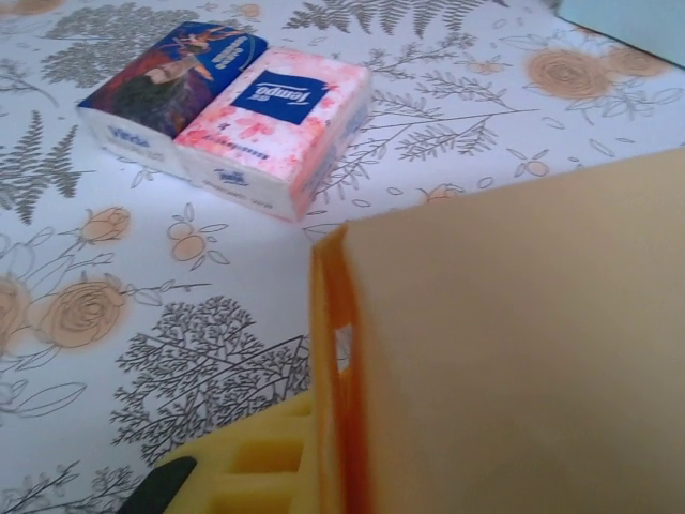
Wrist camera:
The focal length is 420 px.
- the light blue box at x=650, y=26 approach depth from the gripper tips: 0.184 metres
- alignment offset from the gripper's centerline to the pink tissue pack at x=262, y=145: left 0.033 metres and up 0.042 metres
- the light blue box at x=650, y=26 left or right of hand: right
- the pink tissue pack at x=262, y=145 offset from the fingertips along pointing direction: 0.086 metres
